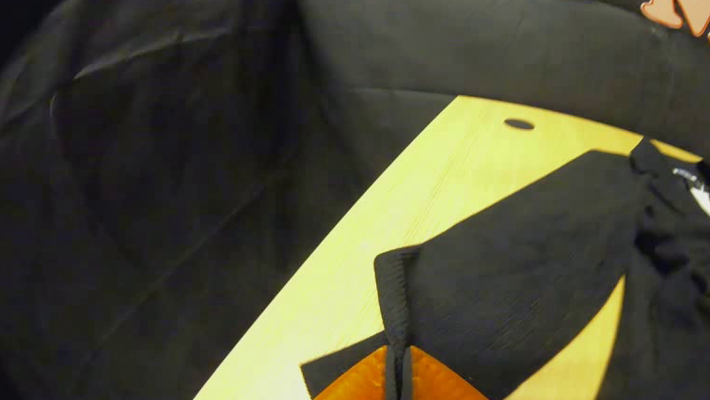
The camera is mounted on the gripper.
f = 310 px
- What depth does the camera see point (x=644, y=178) at in meters? No need to be exact. Number only.
= 0.25
- What depth does the camera see point (x=290, y=137) at in meters? No need to be exact. Number only.
= 0.73
- What depth does the camera see point (x=191, y=173) at in meters? No need to be exact. Number only.
= 0.47
- What depth does the camera see point (x=167, y=200) at in meters? No need to be exact. Number only.
= 0.43
- What depth does the camera see point (x=273, y=337) at in meters? No need to be exact. Number only.
= 0.18
- What depth does the camera see point (x=425, y=25) at in meters? No need to be exact. Number only.
= 0.56
- Estimate the camera's range to point (x=469, y=279). Answer in meters. No need to be exact. Number only.
= 0.20
